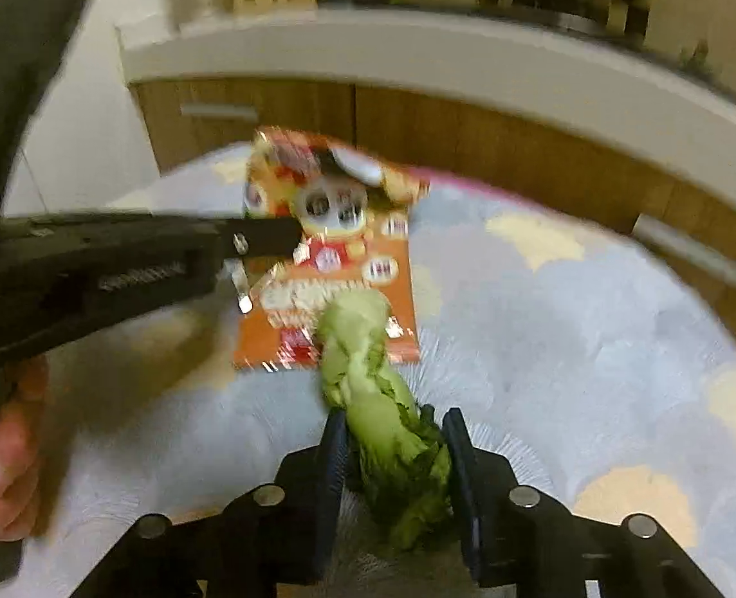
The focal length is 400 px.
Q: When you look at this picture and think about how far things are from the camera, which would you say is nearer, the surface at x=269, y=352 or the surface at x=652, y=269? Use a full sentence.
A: Of the surface at x=269, y=352 and the surface at x=652, y=269, the lower depth value goes to the surface at x=269, y=352.
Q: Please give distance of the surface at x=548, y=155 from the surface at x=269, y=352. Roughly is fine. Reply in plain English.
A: Straight-line distance, the surface at x=548, y=155 to the surface at x=269, y=352: 202 millimetres.
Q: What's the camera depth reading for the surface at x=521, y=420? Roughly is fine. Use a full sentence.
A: The surface at x=521, y=420 lies at roughly 133 millimetres from the camera.
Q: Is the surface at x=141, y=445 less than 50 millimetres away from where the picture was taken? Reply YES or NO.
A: NO
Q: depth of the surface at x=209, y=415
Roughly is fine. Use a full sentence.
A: The distance from the camera to the surface at x=209, y=415 comes out to 139 millimetres.
